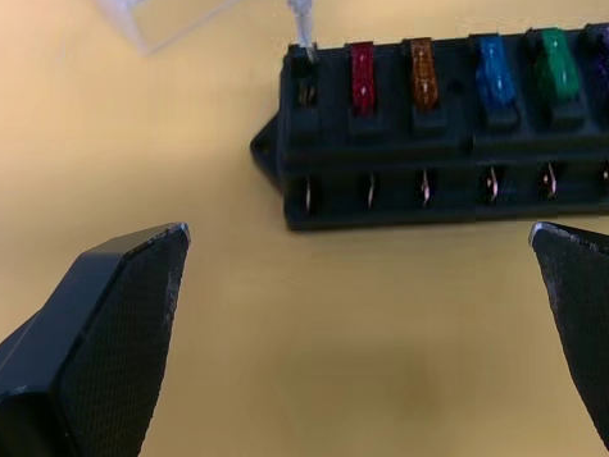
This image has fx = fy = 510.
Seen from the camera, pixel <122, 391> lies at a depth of 72 millimeters.
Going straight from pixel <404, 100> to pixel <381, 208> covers 30 millimeters.
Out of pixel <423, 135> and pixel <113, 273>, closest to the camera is pixel <113, 273>.
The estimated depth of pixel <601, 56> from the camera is 130 millimeters.
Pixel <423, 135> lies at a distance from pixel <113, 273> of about 85 millimeters.
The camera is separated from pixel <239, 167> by 156 millimeters.
